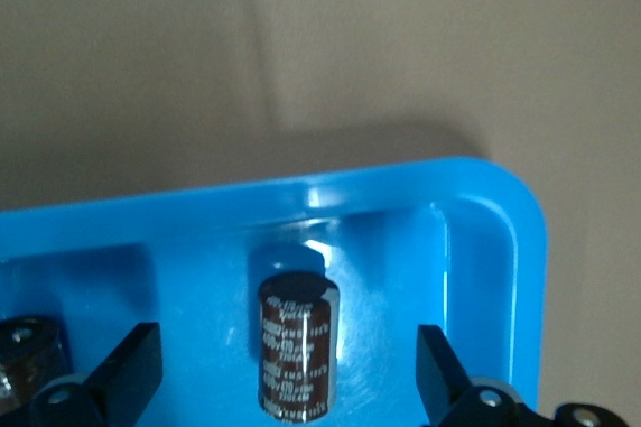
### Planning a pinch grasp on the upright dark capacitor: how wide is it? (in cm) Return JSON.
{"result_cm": 2.7}

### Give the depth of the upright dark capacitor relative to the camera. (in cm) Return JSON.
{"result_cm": 14.6}

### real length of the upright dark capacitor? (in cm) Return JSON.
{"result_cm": 5.4}

